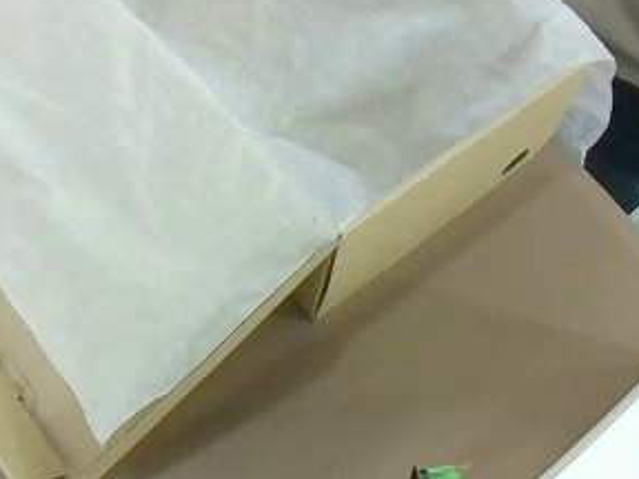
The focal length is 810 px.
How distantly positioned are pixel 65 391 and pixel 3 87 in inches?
7.37

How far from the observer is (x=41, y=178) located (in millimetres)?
422

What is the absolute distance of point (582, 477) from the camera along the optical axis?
32.3cm

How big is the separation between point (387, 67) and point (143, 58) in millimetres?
150

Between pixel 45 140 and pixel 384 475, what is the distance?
0.264 metres

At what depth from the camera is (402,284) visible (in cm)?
50.0

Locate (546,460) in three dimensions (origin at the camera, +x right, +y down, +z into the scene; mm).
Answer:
(133, 123, 439)

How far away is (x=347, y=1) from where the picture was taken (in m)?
0.484

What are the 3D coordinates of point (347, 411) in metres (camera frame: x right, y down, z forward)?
(0.017, 0.099, 0.460)

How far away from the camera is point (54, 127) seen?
1.379 feet

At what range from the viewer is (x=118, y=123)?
407 millimetres

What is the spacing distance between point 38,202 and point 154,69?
99mm

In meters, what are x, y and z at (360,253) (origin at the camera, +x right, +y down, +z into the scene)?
(0.022, 0.007, 0.433)

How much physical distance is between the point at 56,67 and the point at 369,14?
18.7 centimetres

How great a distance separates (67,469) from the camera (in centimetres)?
44.9

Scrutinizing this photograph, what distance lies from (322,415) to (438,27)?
23.5 cm

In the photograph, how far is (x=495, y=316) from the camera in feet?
1.600

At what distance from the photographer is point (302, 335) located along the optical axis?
483mm
